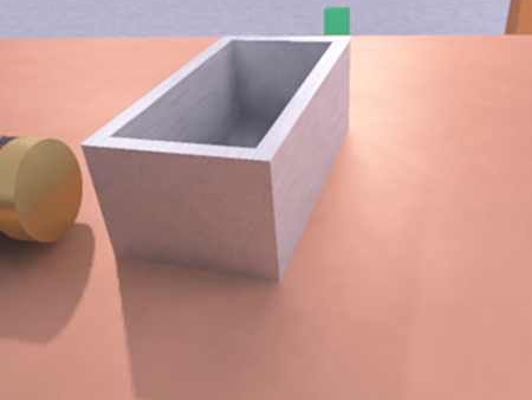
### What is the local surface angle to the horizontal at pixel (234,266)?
90 degrees.

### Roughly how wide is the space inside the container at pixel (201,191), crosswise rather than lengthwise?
69 millimeters.

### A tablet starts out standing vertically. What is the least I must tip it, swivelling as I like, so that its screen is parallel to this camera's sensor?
32 degrees.

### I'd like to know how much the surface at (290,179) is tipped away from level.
90 degrees.

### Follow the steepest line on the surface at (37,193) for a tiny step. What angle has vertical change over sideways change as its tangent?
90 degrees.

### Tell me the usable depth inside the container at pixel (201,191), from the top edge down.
53 millimeters.

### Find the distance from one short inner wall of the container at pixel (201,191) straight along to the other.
149 millimeters.

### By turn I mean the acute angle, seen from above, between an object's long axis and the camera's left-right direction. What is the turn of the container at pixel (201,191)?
72 degrees.

